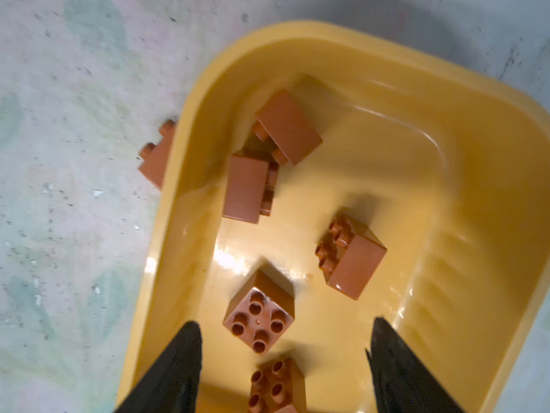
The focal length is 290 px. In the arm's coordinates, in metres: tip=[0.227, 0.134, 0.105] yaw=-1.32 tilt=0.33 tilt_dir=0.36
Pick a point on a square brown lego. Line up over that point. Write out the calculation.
Square brown lego: at (278, 380)
Spot straight below the gripper: (282, 232)
Error right in the picture ≈ -0.004 m
Error up in the picture ≈ -0.088 m
Picture right, in the arm's axes = (cos(yaw), sin(yaw)) = (cos(-1.32), sin(-1.32)) = (0.248, -0.969)
Picture up, in the arm's axes = (-sin(yaw), cos(yaw)) = (0.969, 0.248)
Move = error right · picture right + error up · picture up = -0.004 · (0.248, -0.969) + (-0.088) · (0.969, 0.248) = (-0.086, -0.018) m
Goal = tip + move = (0.227, 0.134) + (-0.086, -0.018) = (0.141, 0.116) m
Length of the move = √((-0.086)² + (-0.018)²) = 0.088 m
Lined up before the move (within 0.02 m)? 0.088 ≥ 0.02, so no
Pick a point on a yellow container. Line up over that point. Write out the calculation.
Yellow container: at (444, 161)
Spot straight below the gripper: (282, 232)
Error right in the picture ≈ 0.098 m
Error up in the picture ≈ 0.042 m
Picture right, in the arm's axes = (cos(yaw), sin(yaw)) = (cos(-1.32), sin(-1.32)) = (0.248, -0.969)
Picture up, in the arm's axes = (-sin(yaw), cos(yaw)) = (0.969, 0.248)
Move = error right · picture right + error up · picture up = 0.098 · (0.248, -0.969) + 0.042 · (0.969, 0.248) = (0.065, -0.085) m
Goal = tip + move = (0.227, 0.134) + (0.065, -0.085) = (0.292, 0.049) m
Length of the move = √(0.065² + (-0.085)²) = 0.107 m
Lined up before the move (within 0.02 m)? 0.107 ≥ 0.02, so no
